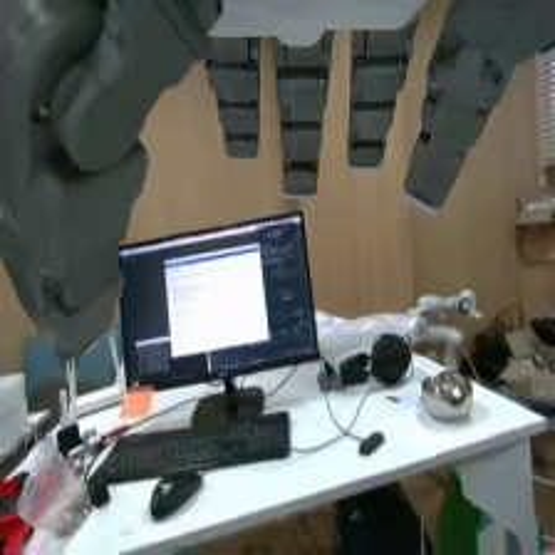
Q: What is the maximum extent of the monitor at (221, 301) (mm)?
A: 537 millimeters
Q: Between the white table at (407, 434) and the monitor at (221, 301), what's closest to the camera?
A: the white table
